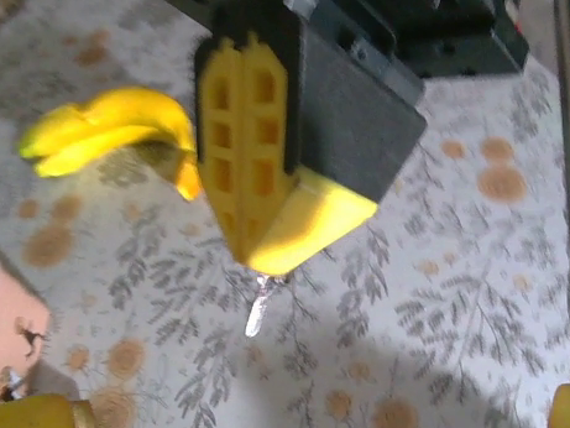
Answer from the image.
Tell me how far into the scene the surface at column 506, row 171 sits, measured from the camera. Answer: 41.5 centimetres
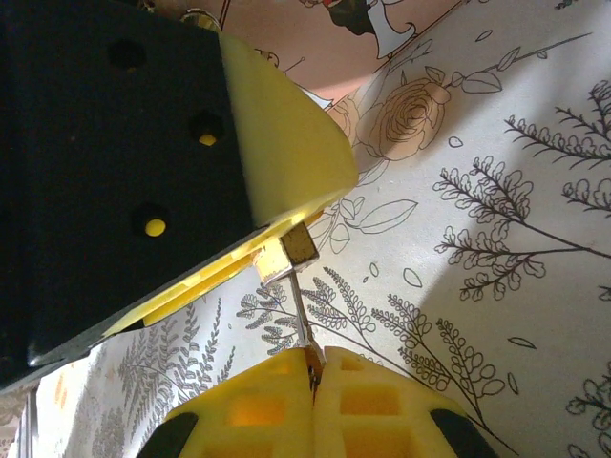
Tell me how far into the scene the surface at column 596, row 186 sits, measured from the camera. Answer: 7.0 centimetres
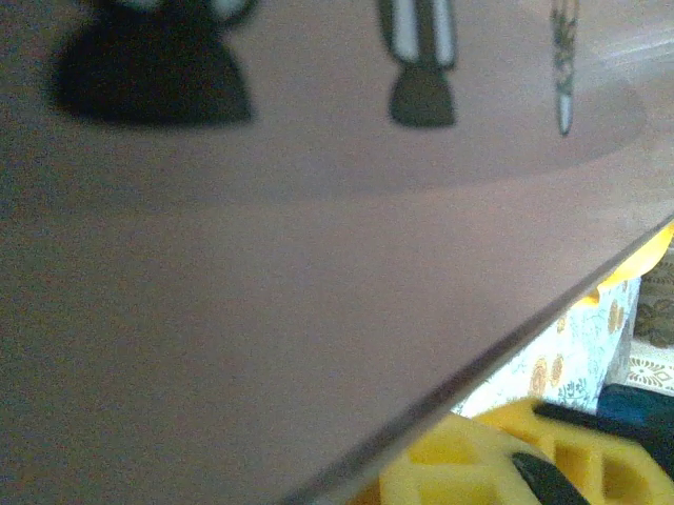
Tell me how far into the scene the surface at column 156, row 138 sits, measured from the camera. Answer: 5.3 centimetres
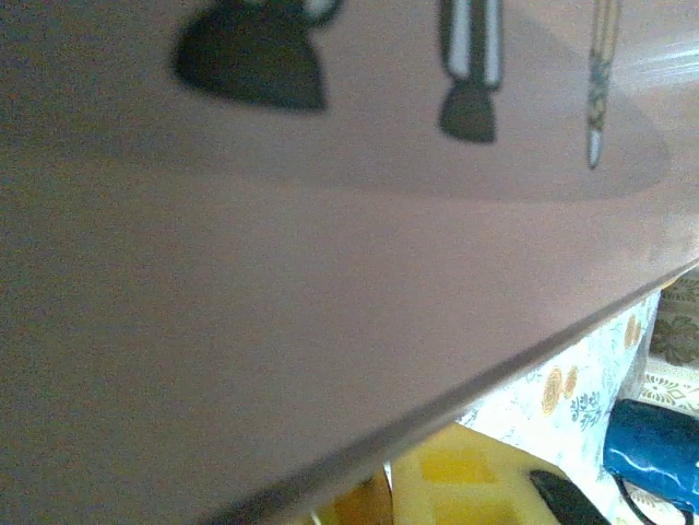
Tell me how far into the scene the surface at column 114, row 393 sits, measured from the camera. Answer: 3.9 centimetres
